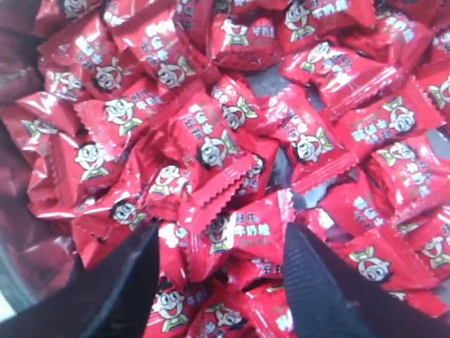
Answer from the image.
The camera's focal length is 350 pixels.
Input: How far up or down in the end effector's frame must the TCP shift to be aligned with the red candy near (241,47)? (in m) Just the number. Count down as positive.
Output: -0.063
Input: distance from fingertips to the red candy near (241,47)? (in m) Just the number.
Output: 0.078
